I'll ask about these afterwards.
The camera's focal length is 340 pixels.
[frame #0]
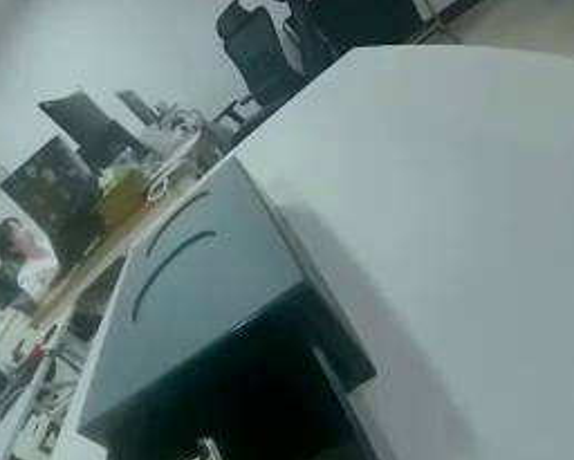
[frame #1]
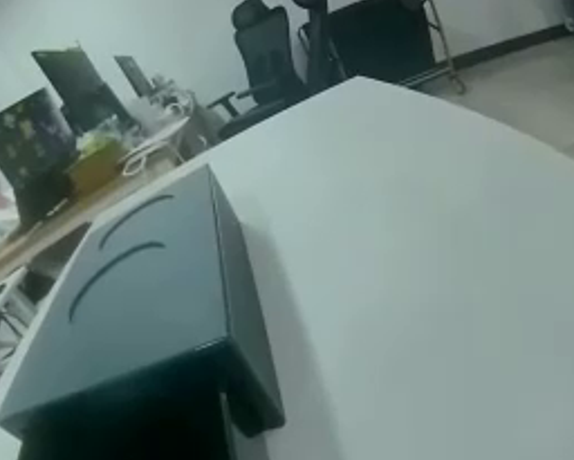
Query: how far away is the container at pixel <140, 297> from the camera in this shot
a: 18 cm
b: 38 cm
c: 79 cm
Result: a
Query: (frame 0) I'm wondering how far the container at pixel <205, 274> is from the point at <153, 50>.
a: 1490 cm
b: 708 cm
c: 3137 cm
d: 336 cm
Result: d
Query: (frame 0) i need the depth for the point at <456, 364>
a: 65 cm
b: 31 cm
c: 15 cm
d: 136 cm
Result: c
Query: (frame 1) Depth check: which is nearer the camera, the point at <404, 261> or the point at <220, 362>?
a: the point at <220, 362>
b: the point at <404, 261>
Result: a
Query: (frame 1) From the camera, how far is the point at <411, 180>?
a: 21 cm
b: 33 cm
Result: b
